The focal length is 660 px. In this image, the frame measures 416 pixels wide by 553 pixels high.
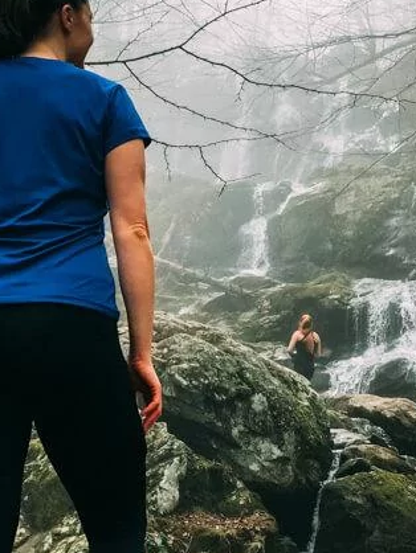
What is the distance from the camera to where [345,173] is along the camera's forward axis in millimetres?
27400

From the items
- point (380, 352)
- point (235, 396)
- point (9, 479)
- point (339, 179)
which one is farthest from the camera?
point (339, 179)

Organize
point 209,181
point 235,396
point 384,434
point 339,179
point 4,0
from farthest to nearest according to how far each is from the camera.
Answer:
1. point 209,181
2. point 339,179
3. point 384,434
4. point 235,396
5. point 4,0

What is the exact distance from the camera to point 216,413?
728 cm

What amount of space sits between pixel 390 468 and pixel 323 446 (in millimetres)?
826

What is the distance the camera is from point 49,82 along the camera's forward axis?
1790 millimetres

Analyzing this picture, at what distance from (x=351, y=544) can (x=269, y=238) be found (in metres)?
19.8

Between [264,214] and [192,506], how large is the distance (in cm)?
2226

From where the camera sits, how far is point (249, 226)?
92.1 feet

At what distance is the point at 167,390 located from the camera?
7404 mm

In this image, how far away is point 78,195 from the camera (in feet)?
5.67

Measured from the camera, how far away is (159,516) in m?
6.15

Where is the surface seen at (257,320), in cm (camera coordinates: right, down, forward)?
(133, 121, 1763)

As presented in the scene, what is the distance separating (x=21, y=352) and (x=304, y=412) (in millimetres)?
6676

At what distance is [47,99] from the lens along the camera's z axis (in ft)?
5.79

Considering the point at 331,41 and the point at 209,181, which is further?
the point at 209,181

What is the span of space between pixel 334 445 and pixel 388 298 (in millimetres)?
9650

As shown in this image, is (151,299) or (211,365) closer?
(151,299)

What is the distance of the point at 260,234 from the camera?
26969mm

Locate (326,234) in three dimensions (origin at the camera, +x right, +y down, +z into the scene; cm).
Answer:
(416, -142, 2342)

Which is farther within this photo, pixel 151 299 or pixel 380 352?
pixel 380 352

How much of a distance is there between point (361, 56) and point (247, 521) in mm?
23784

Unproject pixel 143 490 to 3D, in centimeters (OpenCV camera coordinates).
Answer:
(-17, 56, 167)
